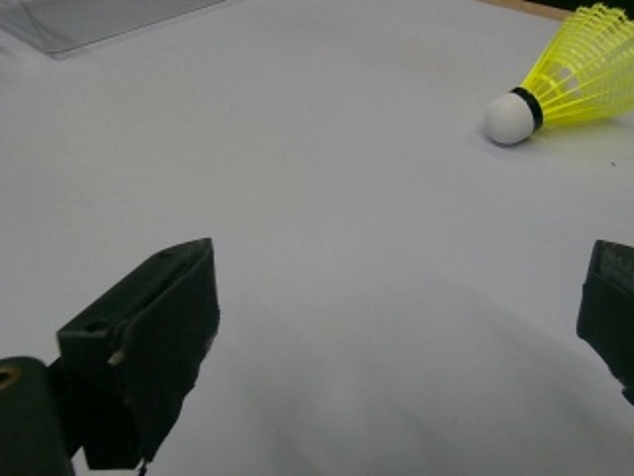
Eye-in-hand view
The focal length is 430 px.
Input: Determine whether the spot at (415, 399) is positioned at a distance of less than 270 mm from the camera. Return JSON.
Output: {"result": true}
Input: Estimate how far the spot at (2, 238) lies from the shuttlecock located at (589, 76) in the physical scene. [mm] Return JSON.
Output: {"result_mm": 301}
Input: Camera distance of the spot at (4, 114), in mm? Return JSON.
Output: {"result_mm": 296}
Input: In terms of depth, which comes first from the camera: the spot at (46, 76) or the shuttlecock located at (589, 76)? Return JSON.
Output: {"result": "shuttlecock located at (589, 76)"}
